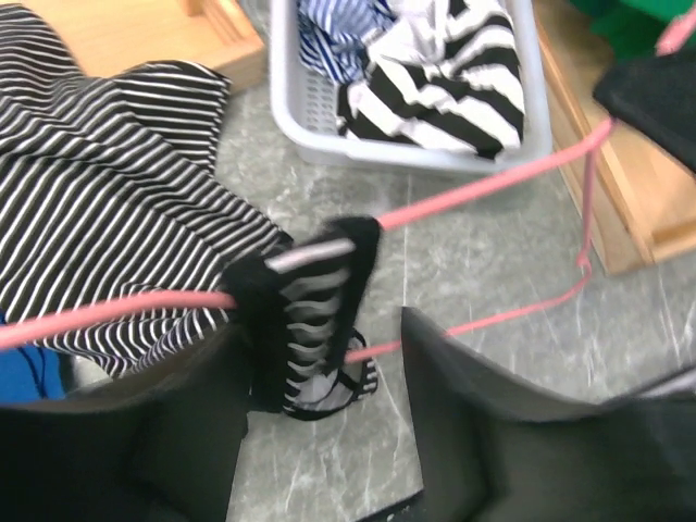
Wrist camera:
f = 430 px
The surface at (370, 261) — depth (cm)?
12.4 cm
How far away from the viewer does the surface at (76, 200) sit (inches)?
12.5 in
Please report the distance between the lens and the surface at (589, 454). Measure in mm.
40 mm
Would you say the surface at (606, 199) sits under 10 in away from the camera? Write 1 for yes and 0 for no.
0
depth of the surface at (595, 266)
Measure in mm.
516 mm
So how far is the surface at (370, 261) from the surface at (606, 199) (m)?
0.475 m
